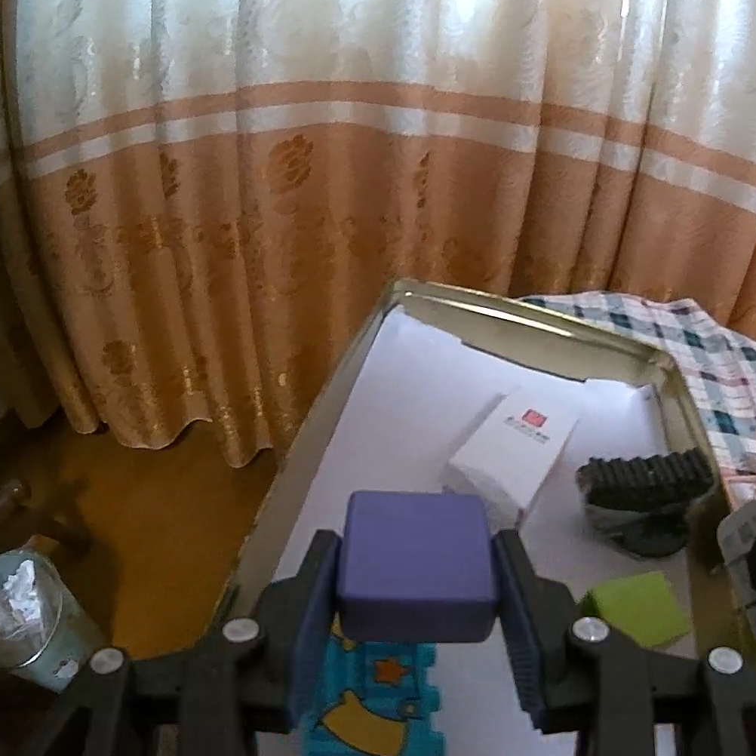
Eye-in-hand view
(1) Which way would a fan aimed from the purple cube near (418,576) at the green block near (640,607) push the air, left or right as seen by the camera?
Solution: right
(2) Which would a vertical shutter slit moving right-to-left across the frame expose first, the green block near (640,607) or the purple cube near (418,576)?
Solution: the green block
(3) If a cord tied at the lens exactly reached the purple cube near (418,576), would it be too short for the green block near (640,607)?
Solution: yes
